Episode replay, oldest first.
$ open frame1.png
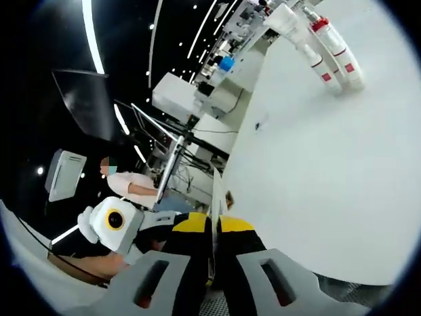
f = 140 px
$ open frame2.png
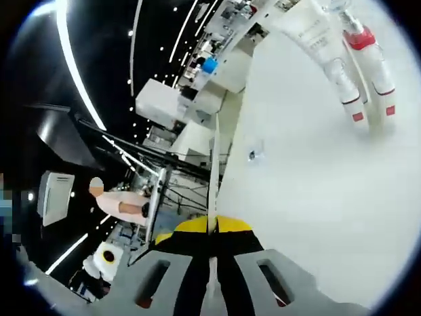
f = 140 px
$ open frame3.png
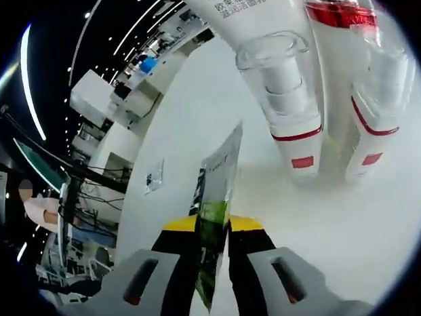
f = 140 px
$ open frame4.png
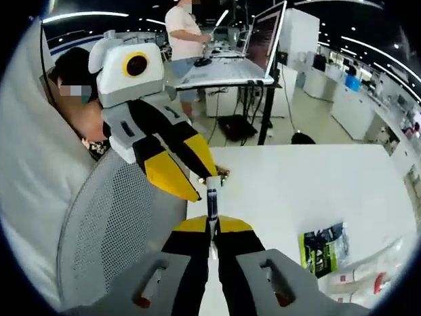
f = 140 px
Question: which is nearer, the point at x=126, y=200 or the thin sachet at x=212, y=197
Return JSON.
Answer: {"result": "thin sachet at x=212, y=197"}

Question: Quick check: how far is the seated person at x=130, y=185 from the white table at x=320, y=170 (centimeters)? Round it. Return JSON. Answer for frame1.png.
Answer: {"result_cm": 148}

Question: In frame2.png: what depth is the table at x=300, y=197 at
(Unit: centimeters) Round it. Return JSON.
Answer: {"result_cm": 20}

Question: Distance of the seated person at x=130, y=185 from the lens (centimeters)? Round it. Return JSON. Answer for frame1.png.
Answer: {"result_cm": 126}

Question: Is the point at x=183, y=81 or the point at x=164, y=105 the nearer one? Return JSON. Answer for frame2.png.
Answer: {"result": "point at x=164, y=105"}

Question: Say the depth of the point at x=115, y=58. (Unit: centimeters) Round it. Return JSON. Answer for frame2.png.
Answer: {"result_cm": 195}

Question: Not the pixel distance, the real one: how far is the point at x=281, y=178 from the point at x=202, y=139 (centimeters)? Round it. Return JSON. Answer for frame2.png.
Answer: {"result_cm": 179}

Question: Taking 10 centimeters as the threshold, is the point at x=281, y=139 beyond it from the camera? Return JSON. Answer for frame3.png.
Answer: {"result": false}

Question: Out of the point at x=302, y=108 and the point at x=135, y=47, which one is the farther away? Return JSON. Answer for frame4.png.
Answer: {"result": "point at x=302, y=108"}

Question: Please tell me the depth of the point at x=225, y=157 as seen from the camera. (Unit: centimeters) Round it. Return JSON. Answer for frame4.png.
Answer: {"result_cm": 38}

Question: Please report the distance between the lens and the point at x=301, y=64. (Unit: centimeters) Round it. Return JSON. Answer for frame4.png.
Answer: {"result_cm": 265}

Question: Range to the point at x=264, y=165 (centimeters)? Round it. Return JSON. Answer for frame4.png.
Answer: {"result_cm": 36}

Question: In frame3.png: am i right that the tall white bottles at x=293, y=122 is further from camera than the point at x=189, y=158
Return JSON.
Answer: {"result": false}

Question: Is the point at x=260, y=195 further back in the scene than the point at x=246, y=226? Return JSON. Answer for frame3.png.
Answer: {"result": true}

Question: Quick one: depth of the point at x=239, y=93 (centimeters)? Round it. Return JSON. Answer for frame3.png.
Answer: {"result_cm": 23}

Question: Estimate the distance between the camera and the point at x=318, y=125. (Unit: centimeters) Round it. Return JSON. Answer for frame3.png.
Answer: {"result_cm": 5}

